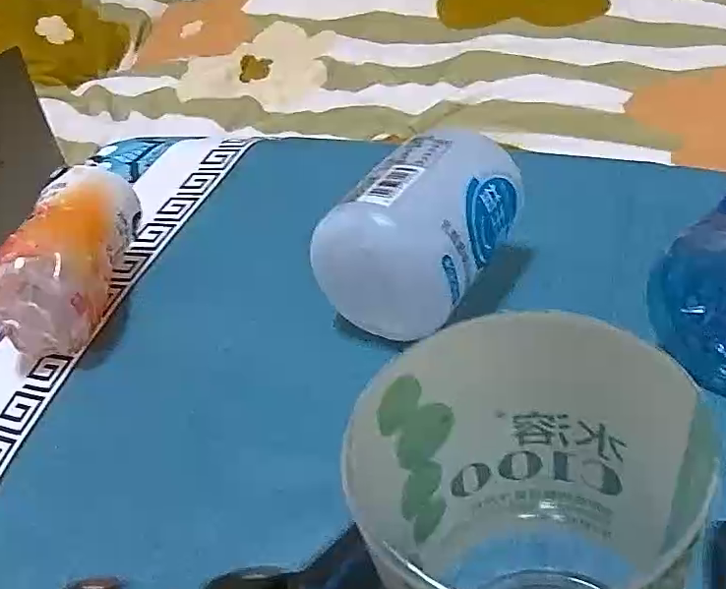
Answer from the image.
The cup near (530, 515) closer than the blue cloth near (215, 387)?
Yep
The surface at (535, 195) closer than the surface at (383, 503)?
Nope
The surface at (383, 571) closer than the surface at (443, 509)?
Yep
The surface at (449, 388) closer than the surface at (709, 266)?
Yep
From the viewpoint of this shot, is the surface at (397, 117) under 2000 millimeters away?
Yep
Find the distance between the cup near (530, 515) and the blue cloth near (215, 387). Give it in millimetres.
Approx. 174 millimeters
